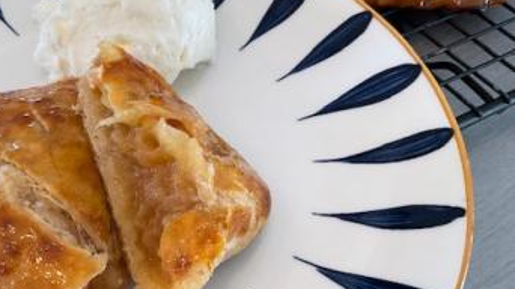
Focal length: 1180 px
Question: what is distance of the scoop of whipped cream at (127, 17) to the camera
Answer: 43.5 centimetres

